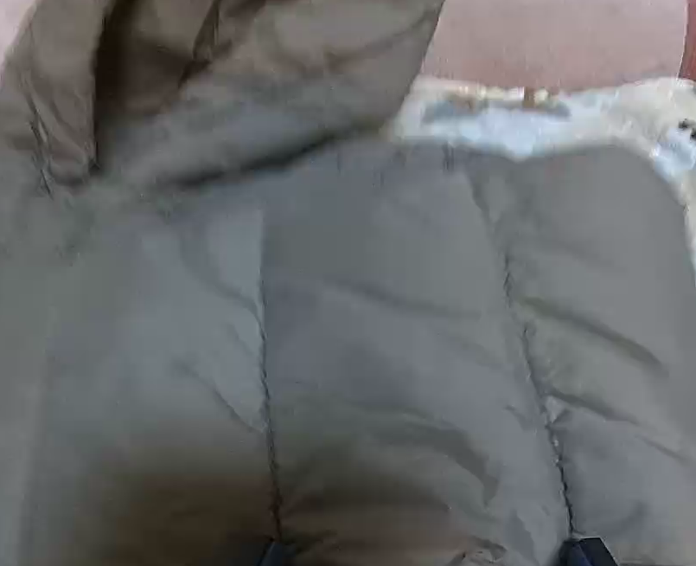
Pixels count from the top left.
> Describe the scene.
A puffy grey-brown garment with stitched seams fills most of the view, with a loose flap of similar fabric at the upper left. Behind it are a pale, patterned surface and a pinkish area. Two dark gripper tips show at the bottom edge.
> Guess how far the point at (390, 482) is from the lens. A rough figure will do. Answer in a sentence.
The z-distance from the camera to the point at (390, 482) is 11 centimeters.
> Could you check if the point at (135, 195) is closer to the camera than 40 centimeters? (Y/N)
Y
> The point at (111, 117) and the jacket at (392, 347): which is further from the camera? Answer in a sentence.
Between the point at (111, 117) and the jacket at (392, 347), the one lying at greater depth is the point at (111, 117).
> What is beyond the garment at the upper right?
A whitish surface with pale blue patches lies just beyond the garment, with a pinkish area behind it.
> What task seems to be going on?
The gripper seems to be handling a padded garment, perhaps to fold or straighten it.
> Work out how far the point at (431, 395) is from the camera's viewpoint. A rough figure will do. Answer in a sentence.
The distance from the camera to the point at (431, 395) is 12 centimeters.
